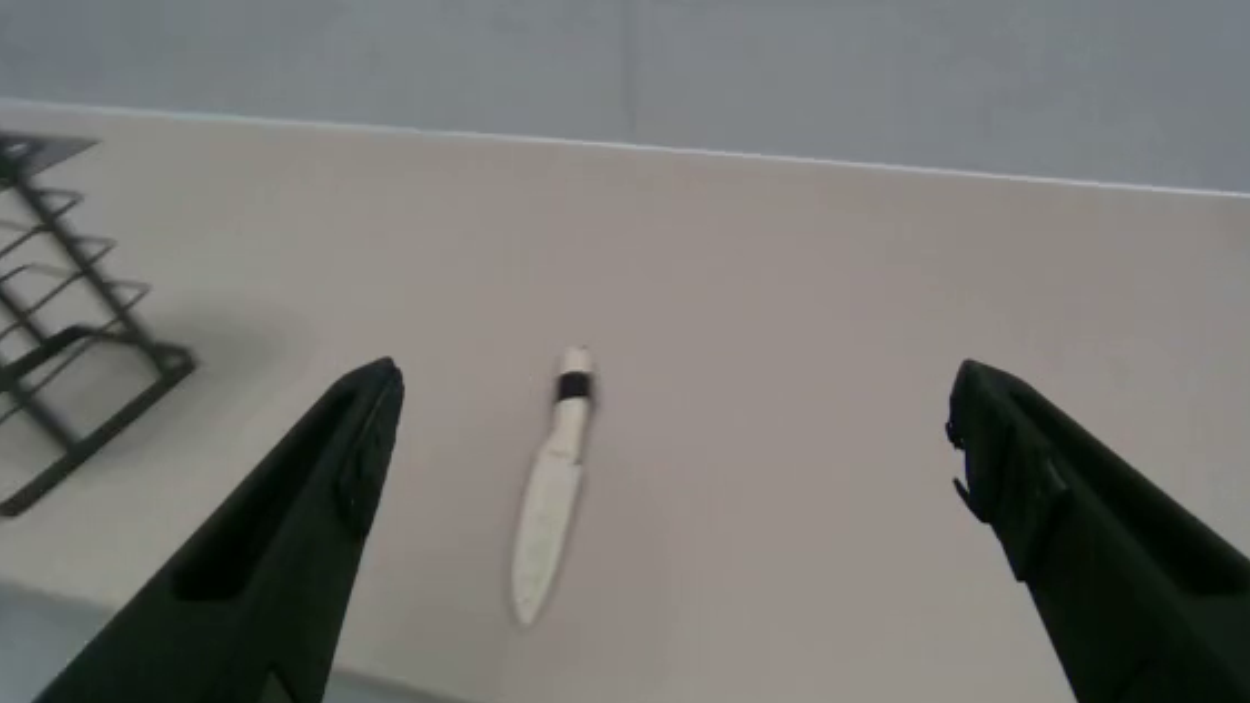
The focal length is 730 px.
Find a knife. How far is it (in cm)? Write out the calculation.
Pixel: (552, 501)
Endpoints: (527, 481), (578, 494)
Size in the image = √((578 − 527)² + (494 − 481)²) = 53 px
Physical size ≈ 3.1 cm
Distance = focal length × physical size / size in the image = 730 × 3.1 / 53 = 42.7 cm
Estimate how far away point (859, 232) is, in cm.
59.5
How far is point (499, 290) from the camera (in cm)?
55.5
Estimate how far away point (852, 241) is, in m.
0.585
